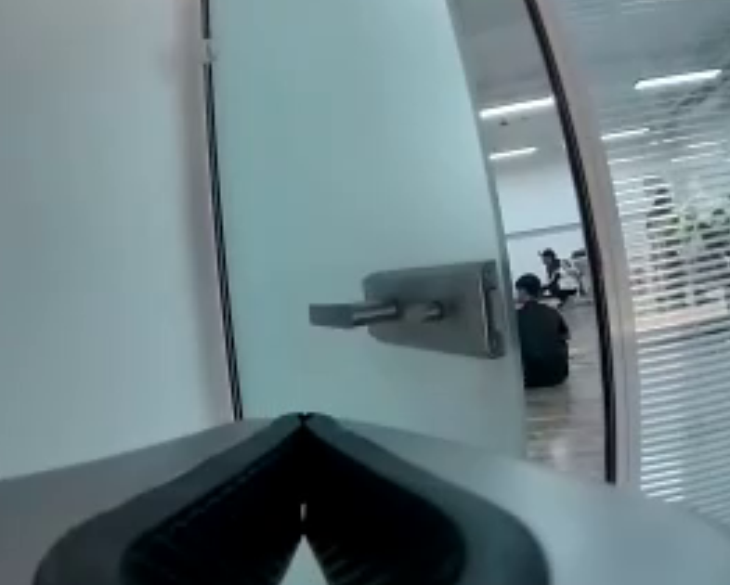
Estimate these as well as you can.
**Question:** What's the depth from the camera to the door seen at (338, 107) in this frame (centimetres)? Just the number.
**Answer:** 46.5

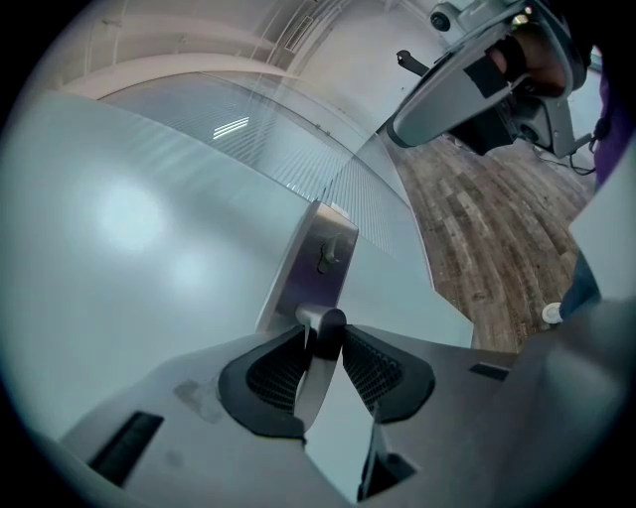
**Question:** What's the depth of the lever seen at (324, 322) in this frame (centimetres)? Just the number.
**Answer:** 9.5

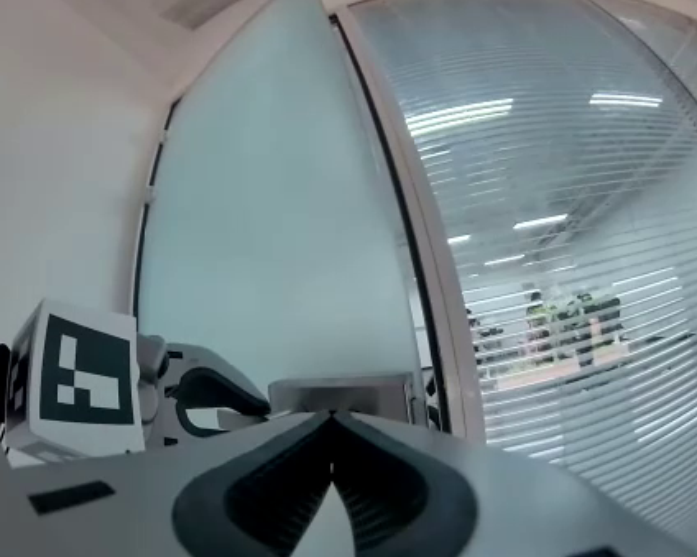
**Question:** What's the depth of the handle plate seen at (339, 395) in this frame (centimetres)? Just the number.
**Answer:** 22.0

